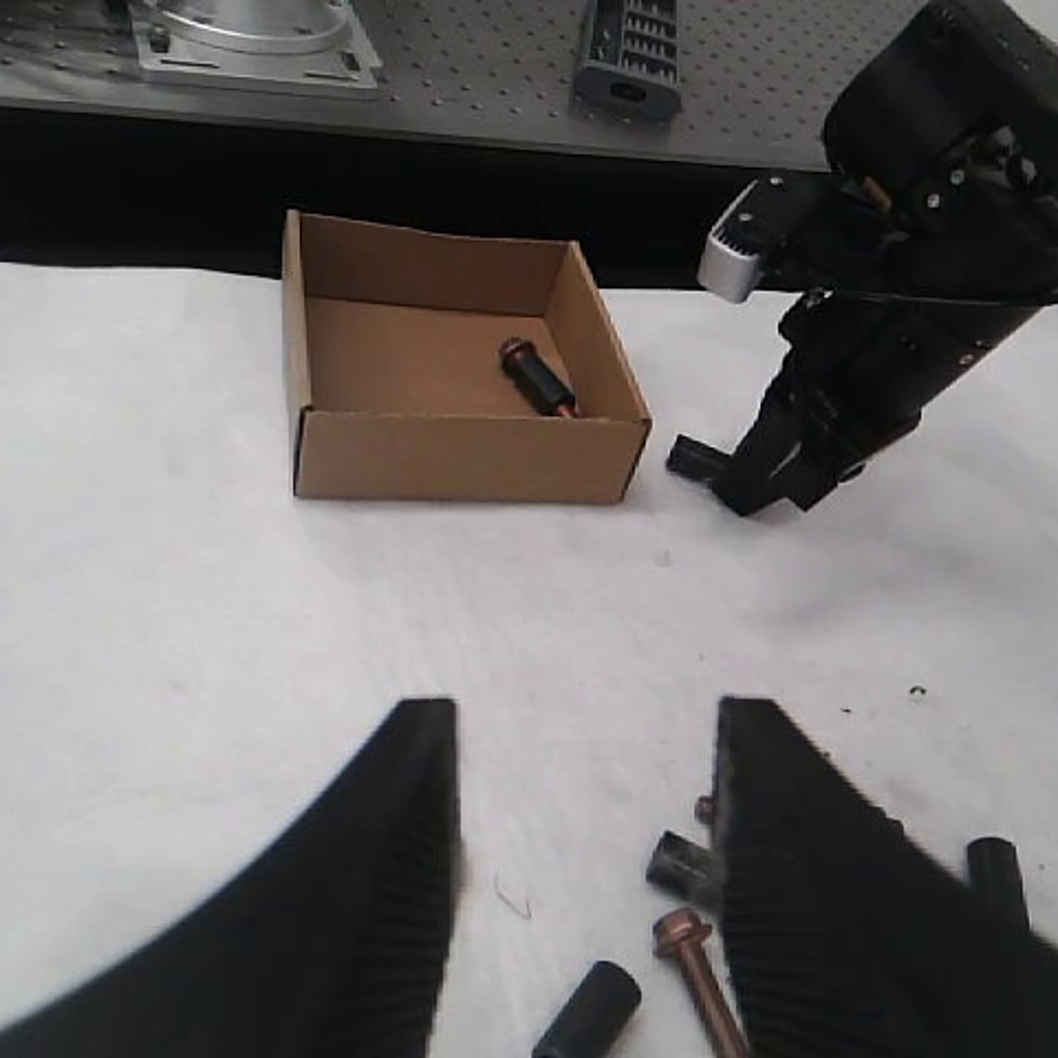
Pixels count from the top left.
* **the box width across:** 15.4 centimetres
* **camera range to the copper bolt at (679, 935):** 34.6 centimetres
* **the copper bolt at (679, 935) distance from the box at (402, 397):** 28.1 centimetres
